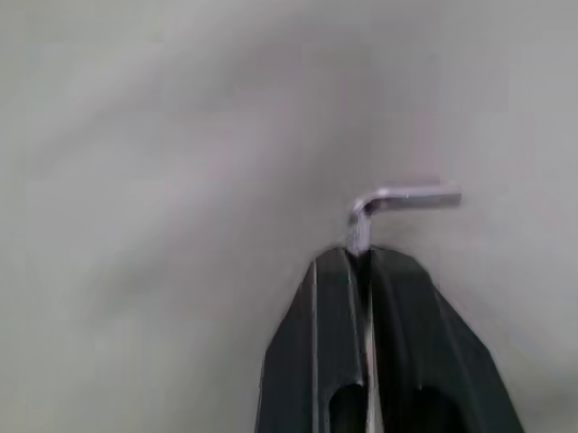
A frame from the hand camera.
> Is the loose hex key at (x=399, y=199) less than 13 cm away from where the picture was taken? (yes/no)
yes
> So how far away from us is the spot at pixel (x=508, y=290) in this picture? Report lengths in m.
Close to 0.101 m.
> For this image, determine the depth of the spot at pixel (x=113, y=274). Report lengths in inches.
4.4 in from the camera.
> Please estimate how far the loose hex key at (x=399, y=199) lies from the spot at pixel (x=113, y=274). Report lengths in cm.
~7.6 cm
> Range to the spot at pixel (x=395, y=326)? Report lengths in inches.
Estimated at 2.6 in.
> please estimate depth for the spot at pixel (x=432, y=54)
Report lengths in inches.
Looks like 5.1 in.
